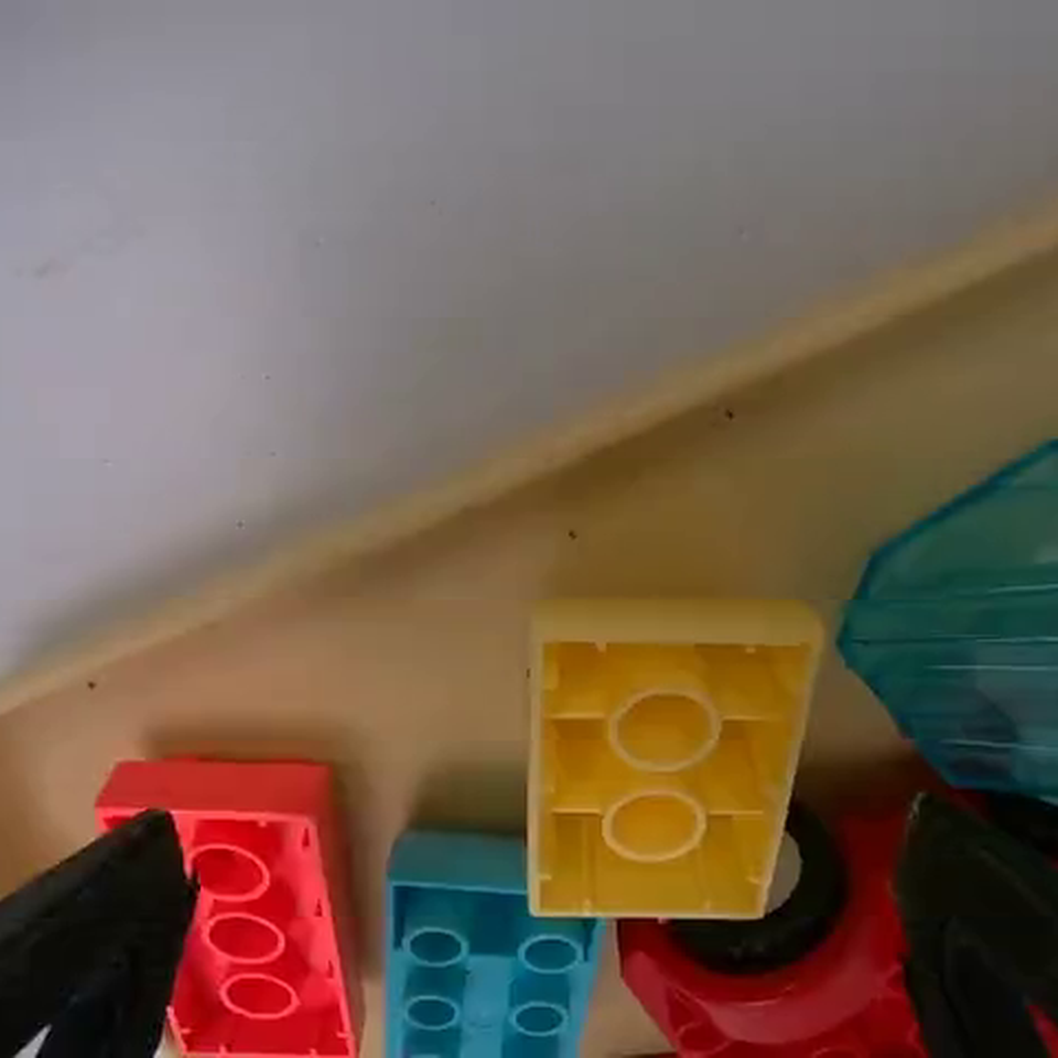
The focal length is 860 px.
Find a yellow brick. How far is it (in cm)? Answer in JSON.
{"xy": [673, 761], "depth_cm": 10.5}
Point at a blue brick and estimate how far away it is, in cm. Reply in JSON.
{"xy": [486, 951], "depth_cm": 12.8}
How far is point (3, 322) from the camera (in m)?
0.10
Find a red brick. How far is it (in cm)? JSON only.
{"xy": [256, 904], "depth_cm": 13.6}
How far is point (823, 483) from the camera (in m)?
0.11
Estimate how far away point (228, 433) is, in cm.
10.9
